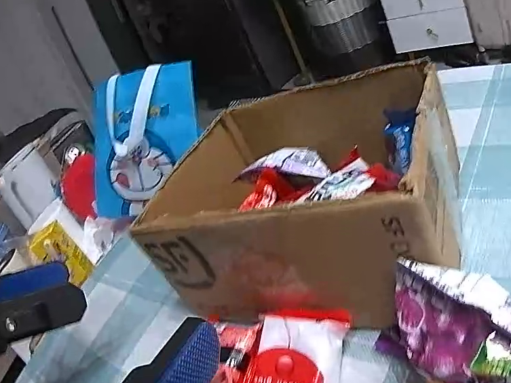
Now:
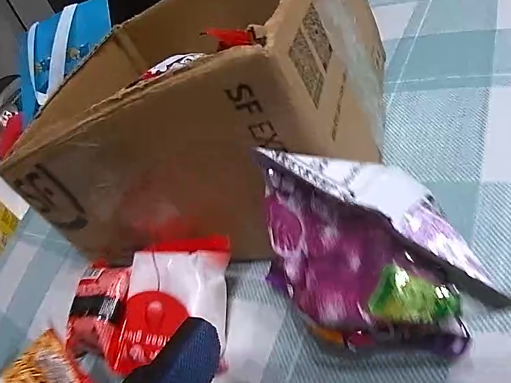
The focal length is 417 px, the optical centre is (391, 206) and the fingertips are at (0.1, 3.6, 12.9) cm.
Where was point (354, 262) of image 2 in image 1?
[460, 338]
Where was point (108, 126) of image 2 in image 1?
[268, 226]
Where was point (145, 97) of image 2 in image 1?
[312, 214]
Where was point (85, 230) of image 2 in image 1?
[209, 291]
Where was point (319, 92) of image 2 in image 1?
[436, 218]
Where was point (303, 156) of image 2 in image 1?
[427, 265]
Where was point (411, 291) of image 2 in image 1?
[497, 358]
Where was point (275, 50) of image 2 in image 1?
[418, 197]
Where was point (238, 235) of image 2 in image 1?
[356, 311]
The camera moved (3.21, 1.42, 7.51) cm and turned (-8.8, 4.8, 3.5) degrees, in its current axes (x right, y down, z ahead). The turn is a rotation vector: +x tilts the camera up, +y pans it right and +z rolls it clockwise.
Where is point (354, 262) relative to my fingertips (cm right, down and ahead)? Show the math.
Match in image 1: (460, 338)
Lens distortion: too large to triangulate
Depth by eye ≈ 13.0 cm
Right of the camera = (x - centre x) * depth / focal length = (354 - 391) * 13.0 / 417 = -1.2 cm
Down from the camera = (y - centre y) * depth / focal length = (262 - 206) * 13.0 / 417 = 1.7 cm
Offset = (right, down, depth) - fingertips = (-1.2, 1.7, 13.0) - (0.1, 3.6, 12.9) = (-1.3, -1.9, 0.1) cm
If I closed now, would that point be between the fingertips? maybe
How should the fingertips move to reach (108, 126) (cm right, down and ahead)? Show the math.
Match in image 1: (268, 226)
Lens distortion: too large to triangulate
Depth by eye ≈ 13.9 cm
Right of the camera ≈ -11.5 cm
Down from the camera ≈ -3.3 cm
Offset = (right, down, depth) - fingertips = (-11.5, -3.3, 13.9) - (0.1, 3.6, 12.9) = (-11.6, -6.9, 1.0) cm
If I closed now, would that point be between the fingertips? no
